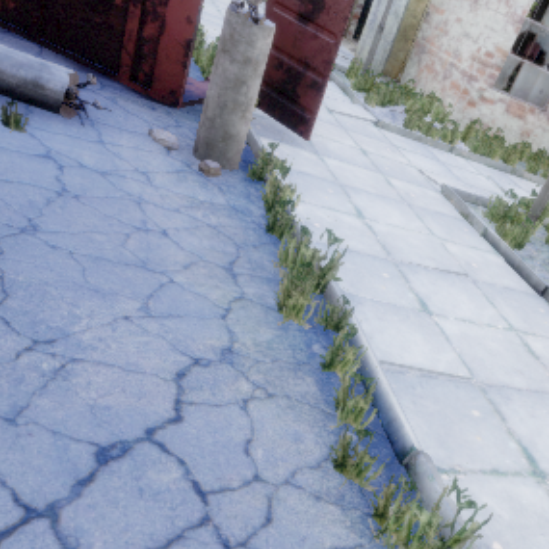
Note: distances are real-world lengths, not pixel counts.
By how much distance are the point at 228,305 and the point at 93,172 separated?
202cm

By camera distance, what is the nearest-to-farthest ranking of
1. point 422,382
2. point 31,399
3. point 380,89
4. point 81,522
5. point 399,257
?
point 81,522
point 31,399
point 422,382
point 399,257
point 380,89

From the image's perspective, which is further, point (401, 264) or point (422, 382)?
point (401, 264)

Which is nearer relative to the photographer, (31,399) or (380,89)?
(31,399)

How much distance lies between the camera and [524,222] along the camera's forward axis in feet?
27.3

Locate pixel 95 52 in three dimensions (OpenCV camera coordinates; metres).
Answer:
(-2.00, -2.47, 8.22)

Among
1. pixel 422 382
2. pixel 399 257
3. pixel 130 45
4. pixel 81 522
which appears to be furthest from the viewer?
pixel 130 45

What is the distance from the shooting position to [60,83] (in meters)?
6.43

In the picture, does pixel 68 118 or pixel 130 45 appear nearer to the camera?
pixel 68 118

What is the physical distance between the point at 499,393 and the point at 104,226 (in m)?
3.23

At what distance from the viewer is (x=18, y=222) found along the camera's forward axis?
4.56 m

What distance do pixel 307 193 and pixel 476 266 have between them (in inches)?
82.9

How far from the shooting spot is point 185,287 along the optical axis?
14.7 feet

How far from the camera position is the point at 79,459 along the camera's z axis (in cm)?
281

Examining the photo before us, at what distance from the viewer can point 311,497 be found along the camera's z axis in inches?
117

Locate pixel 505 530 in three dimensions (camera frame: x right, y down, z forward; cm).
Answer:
(130, 144, 315)

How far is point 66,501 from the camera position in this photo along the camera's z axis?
2582 mm

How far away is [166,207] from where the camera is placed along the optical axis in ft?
18.4

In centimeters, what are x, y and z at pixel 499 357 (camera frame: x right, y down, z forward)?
(196, 72, 511)

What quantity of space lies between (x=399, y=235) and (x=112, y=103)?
348cm

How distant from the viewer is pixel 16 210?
4.69 meters

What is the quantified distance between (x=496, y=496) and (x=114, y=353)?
2.37 metres

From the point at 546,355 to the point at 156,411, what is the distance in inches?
152
